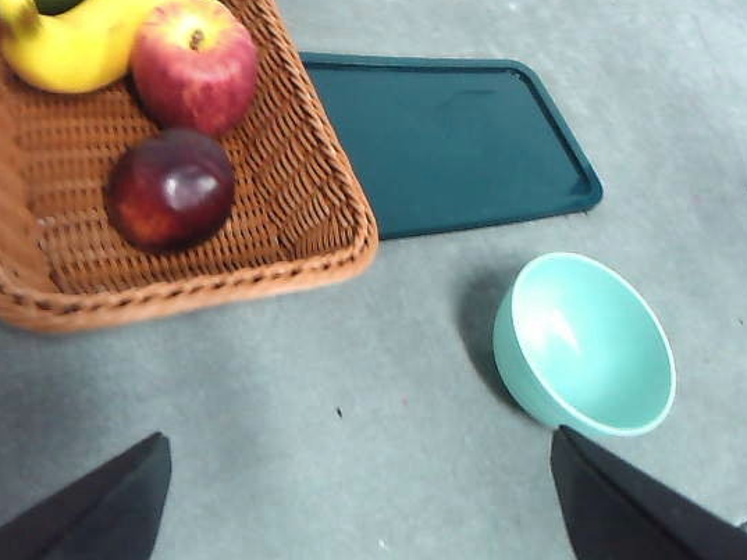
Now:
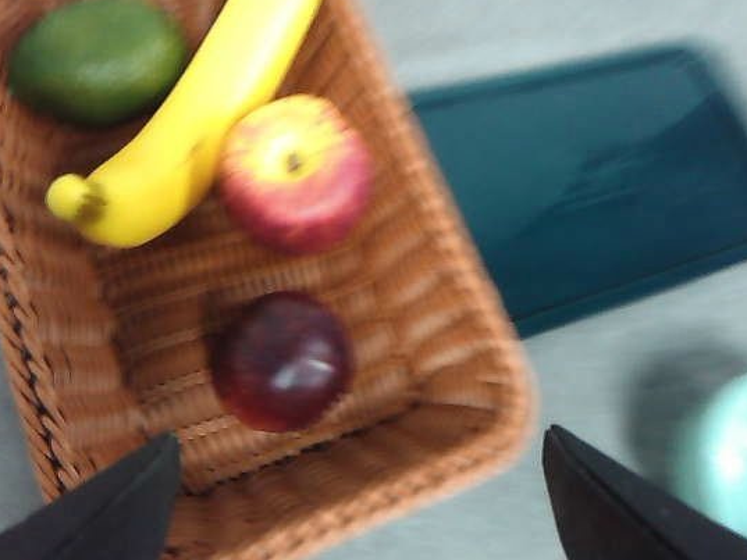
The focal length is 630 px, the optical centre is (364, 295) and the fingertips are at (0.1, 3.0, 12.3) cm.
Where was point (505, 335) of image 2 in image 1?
[356, 189]
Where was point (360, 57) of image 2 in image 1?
out of view
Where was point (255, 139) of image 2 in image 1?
[166, 15]
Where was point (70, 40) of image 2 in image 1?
out of view
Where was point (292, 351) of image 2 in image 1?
[183, 160]
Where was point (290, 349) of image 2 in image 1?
[181, 159]
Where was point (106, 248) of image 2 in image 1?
[27, 100]
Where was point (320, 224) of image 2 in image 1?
[212, 87]
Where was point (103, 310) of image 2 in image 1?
[16, 149]
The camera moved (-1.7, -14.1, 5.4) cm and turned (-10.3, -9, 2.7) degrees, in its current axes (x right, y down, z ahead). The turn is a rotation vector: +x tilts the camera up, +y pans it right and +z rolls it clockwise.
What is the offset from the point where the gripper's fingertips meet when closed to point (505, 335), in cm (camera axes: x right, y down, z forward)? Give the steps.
Match in image 1: (356, 189)
Lens distortion: small
Without the rotation = (356, 189) rotated by (10.3, 9, -2.7) degrees = (450, 64)
Shift in y = 64 - 335 = -271 px
Pixels from centre = 64 - 295 = -231 px
Depth = (focal length * move down - pixels from centre * move ahead) / shift = (630 * (-14.1) - (-231) * 5.4) / (-271) = (-8883 - (-1247.4)) / (-271) = -7635.6 / (-271) = 28.2 cm
Right of the camera = (x - centre x) * depth / focal length = (505 - 364) * 28.2 / 630 = 6.3 cm
Down from the camera = (y - centre y) * depth / focal length = (335 - 295) * 28.2 / 630 = 1.8 cm
From the fingertips = (right, down, depth) - fingertips = (6.3, 1.8, 28.2) - (0.1, 3.0, 12.3) = (6.2, -1.2, 15.9) cm
Is that point where the fingertips would close? no
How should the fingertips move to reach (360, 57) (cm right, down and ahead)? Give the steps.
Match in image 1: out of view, so can't triangulate
Depth: about 31.7 cm
Right of the camera = (x - centre x) * depth / focal length = (360 - 364) * 31.7 / 630 = -0.2 cm
Down from the camera = (y - centre y) * depth / focal length = (57 - 295) * 31.7 / 630 = -12.0 cm
From the fingertips = (right, down, depth) - fingertips = (-0.2, -12.0, 31.7) - (0.1, 3.0, 12.3) = (-0.3, -15.0, 19.4) cm
Is that point where the fingertips would close? no
